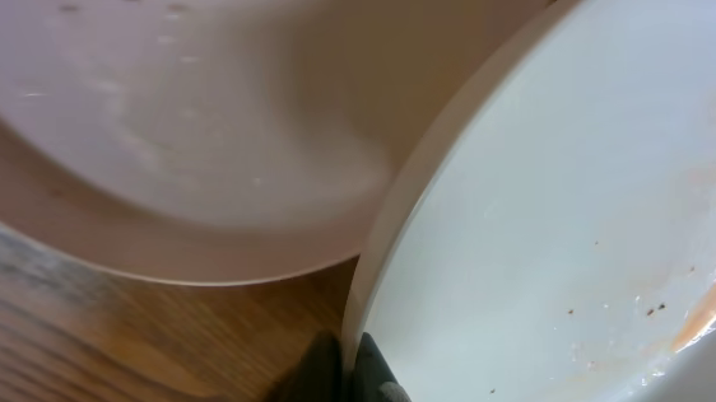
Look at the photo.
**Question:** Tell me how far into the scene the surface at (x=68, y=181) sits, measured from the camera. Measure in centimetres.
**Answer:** 11.8

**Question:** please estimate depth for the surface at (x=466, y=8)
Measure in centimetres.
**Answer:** 14.3

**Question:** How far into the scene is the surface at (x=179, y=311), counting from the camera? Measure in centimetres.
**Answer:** 15.8

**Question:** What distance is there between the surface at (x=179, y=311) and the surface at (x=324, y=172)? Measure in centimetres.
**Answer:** 7.9

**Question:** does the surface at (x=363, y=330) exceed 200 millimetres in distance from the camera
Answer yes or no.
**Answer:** No.

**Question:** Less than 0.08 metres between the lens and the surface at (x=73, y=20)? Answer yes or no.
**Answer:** No.

